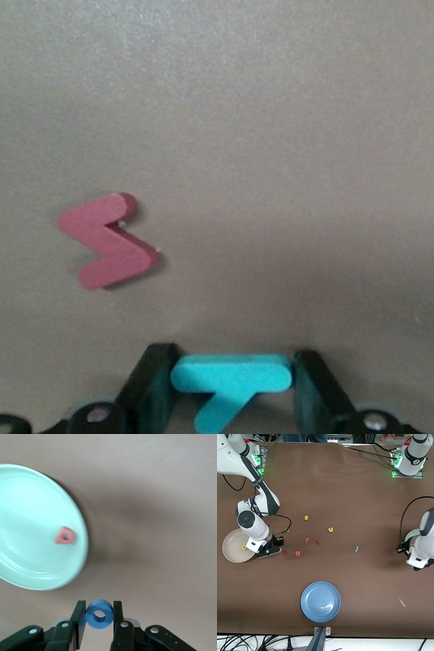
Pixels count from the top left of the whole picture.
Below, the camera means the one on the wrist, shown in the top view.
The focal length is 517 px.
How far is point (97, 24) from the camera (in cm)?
15.1
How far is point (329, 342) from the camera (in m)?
0.153
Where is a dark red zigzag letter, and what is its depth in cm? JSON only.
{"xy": [109, 243], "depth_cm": 14.7}
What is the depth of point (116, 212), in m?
0.147
